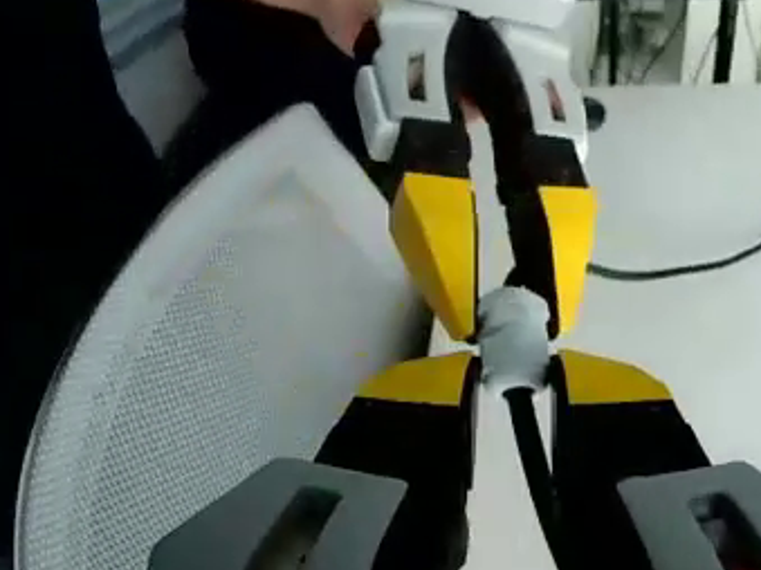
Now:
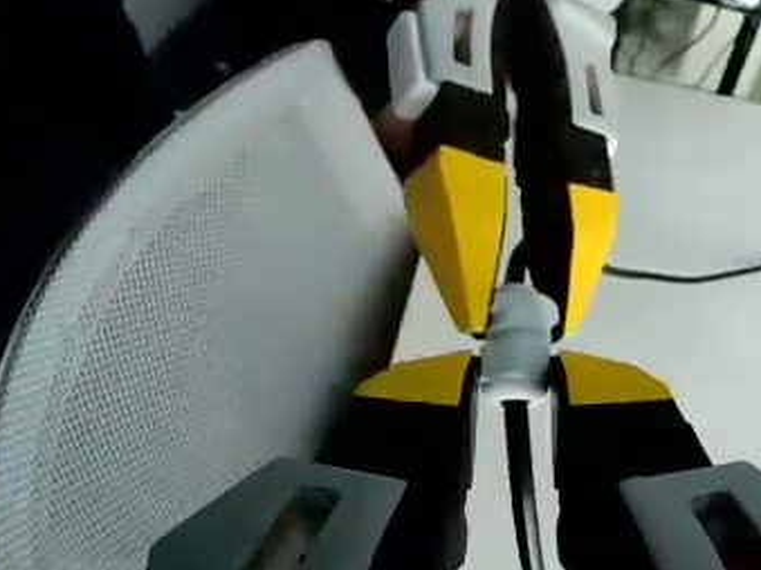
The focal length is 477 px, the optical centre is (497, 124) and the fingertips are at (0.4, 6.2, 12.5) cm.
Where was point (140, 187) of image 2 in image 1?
[153, 256]
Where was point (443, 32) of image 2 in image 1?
[398, 76]
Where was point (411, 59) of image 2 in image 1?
[373, 105]
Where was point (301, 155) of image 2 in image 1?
[304, 212]
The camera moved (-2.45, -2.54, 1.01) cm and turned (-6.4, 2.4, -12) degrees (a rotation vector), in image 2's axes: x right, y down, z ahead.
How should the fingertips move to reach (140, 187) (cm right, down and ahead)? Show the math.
In image 1: (153, 256)
Lens distortion: large, but it mostly cancels out here
Without the rotation = (153, 256) rotated by (6.4, -2.4, 12) degrees = (113, 127)
Disparity in y = 127 - 187 = -60 px
Pixels from centre = 127 - 124 = 3 px
Depth = (focal length * move down - pixels from centre * move ahead) / disparity = (477 * (-2.54) - 3 * 1.01) / (-60) = (-1211.58 - 3.03) / (-60) = -1214.61 / (-60) = 20.2 cm
Right of the camera ~ -19.2 cm
Down from the camera ~ 3.4 cm
From the fingertips = (right, down, depth) - fingertips = (-19.2, 3.4, 20.2) - (0.4, 6.2, 12.5) = (-19.6, -2.8, 7.7) cm
Between the fingers? no
